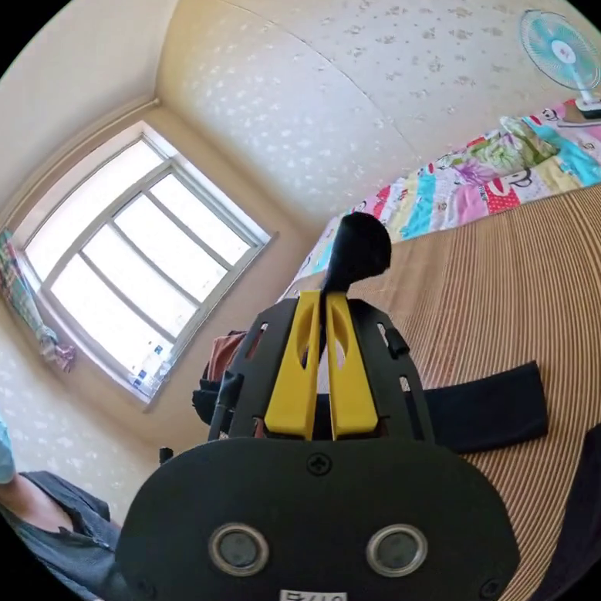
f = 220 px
is the spot at (248,304) further away than 10 ft from cam
Nope.
Compute the depth of the spot at (234,166) in camera coordinates.
6.0 ft.
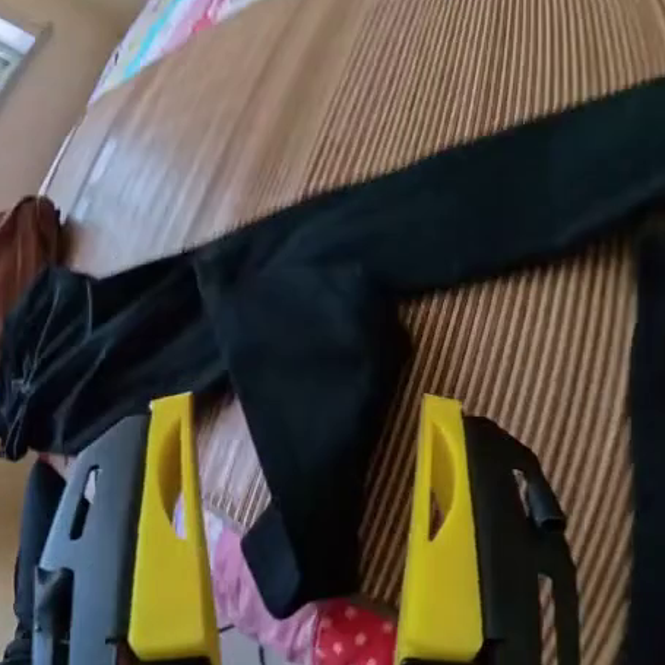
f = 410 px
is the spot at (148,203) further away than 5 ft from cam
Nope.
Compute the depth of the spot at (22,164) in camera coordinates.
4.4 ft.
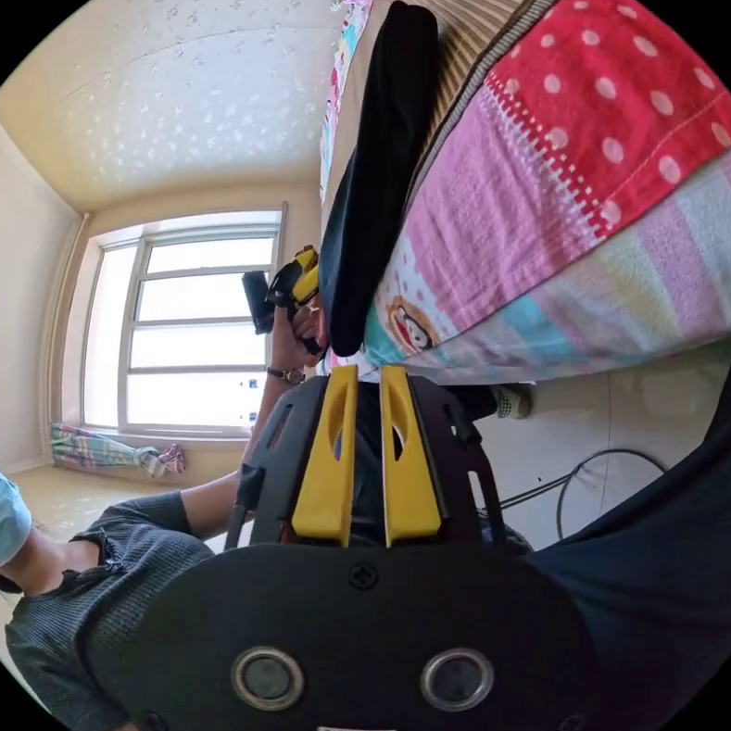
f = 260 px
is the spot at (209,222) further away than 4 ft from cam
Yep.
Compute the depth of the spot at (495,203) in camera coordinates.
0.3 ft.
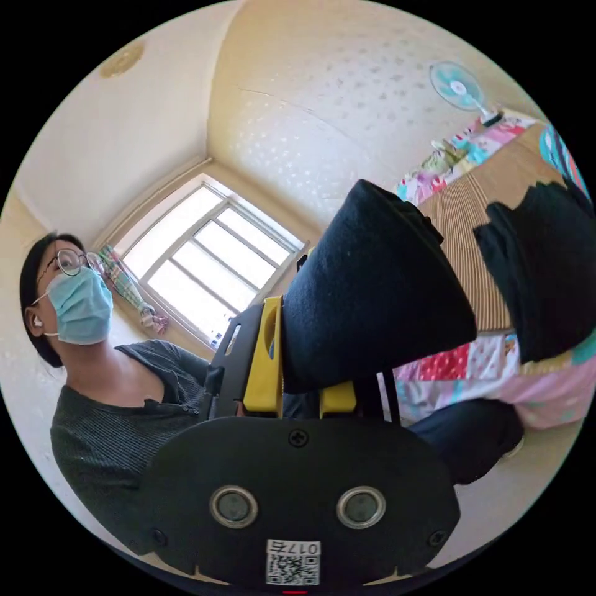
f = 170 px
is the spot at (197,239) further away than 10 ft from cam
Nope.
Compute the depth of the spot at (228,168) in camera coordinates.
6.8 ft.
